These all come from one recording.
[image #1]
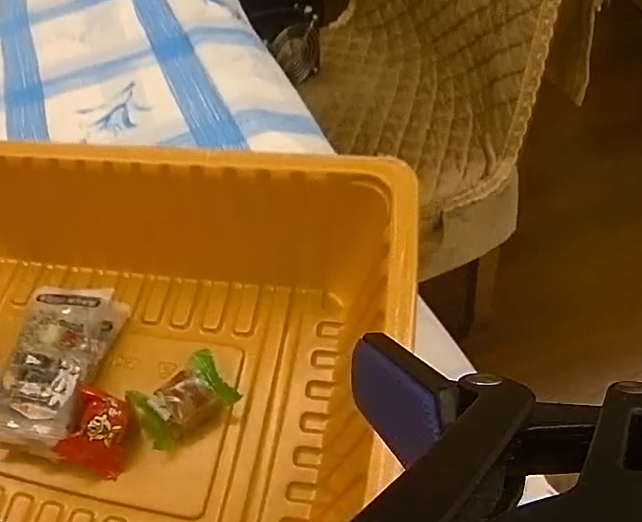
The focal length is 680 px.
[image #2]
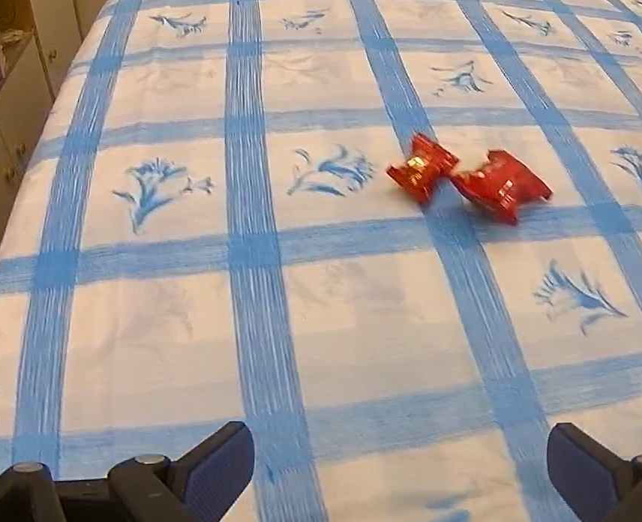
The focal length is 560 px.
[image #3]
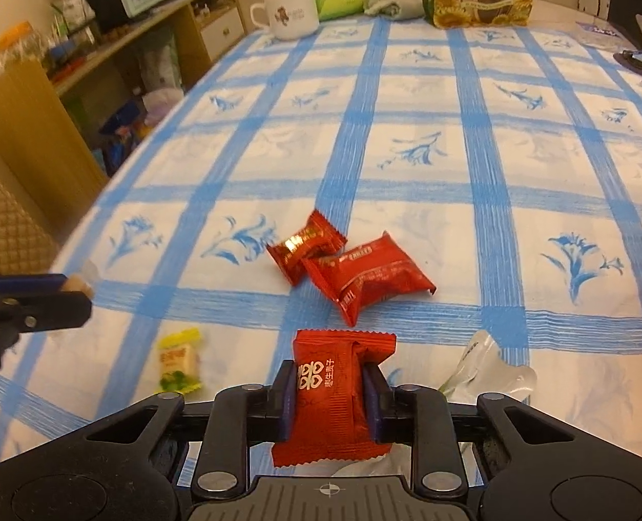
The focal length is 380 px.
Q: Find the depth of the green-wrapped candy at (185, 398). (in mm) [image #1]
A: 291 millimeters
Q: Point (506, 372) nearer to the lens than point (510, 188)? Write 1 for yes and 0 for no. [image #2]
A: 1
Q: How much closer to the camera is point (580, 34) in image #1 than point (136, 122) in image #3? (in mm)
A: 253 millimeters
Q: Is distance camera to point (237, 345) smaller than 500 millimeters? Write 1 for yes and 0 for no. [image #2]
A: 1
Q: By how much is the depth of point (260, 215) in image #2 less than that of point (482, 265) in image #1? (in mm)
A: 718 millimeters
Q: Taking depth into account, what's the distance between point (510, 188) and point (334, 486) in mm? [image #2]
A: 198 millimeters
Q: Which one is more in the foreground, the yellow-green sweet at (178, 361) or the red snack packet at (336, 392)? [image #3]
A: the red snack packet
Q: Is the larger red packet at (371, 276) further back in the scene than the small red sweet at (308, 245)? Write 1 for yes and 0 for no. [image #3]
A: 0
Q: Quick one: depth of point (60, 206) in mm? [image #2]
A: 338 millimeters
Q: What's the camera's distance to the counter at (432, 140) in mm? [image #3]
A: 323 millimeters
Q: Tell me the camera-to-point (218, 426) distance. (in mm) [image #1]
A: 300 millimeters
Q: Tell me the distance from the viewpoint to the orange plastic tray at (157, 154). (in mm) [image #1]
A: 315 millimeters
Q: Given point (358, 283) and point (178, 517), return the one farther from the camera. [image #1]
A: point (358, 283)
